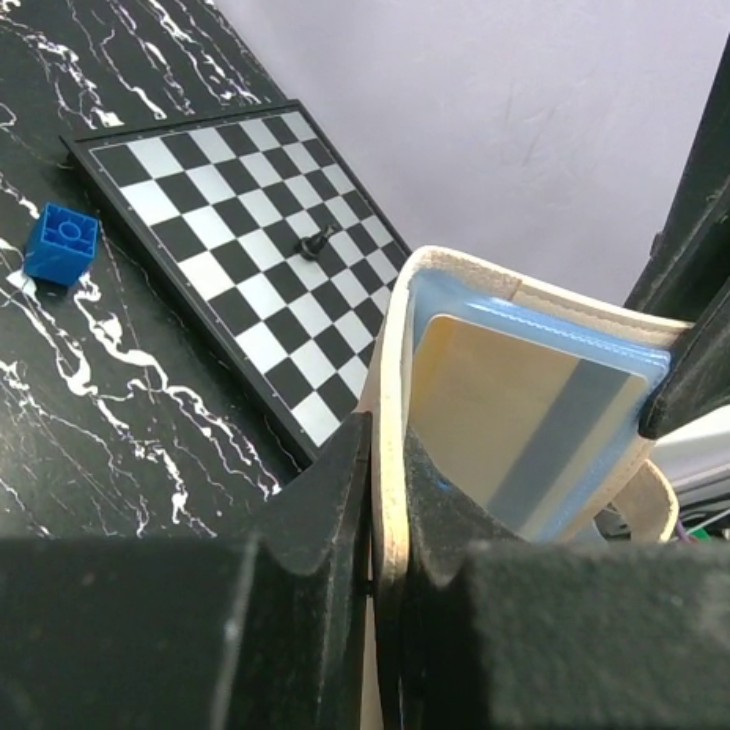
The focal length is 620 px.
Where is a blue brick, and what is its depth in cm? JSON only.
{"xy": [62, 241], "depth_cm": 39.1}
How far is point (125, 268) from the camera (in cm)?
46.1
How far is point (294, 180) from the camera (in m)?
0.625
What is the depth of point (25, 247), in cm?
41.1
